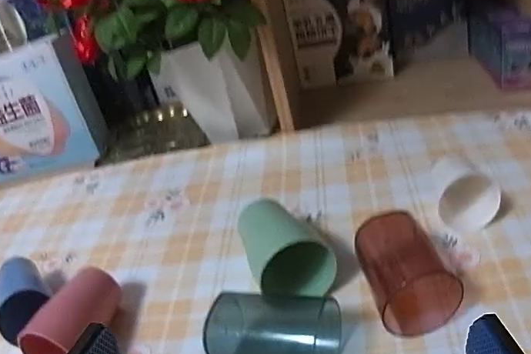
To widen the gap between the blue cup @ column 20, row 285 and the red cup @ column 418, row 295 by moving only the blue cup @ column 20, row 285, should it be shoved right or left in the image? Return JSON.

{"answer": "left"}

To push the white cup @ column 469, row 198 off the nearer of the photo's left and right edges, which side of it do I poke, left or right? Return JSON.

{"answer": "left"}

If the camera were level and pointing due north, would the red cup @ column 418, row 295 be toward the west or east? Return JSON.

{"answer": "east"}

If you cut the photo in half but wanted to keep the white cup @ column 469, row 198, which half would you keep, right or left? Return JSON.

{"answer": "right"}

If the mint green cup @ column 272, row 243 tows the blue cup @ column 20, row 285 behind it, which way is the pair heading in the image, right or left? Return JSON.

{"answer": "right"}

If I poke the left side of the mint green cup @ column 272, row 243, as seen in the image, does it move closer to the pink cup @ column 88, row 298? Return JSON.

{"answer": "no"}

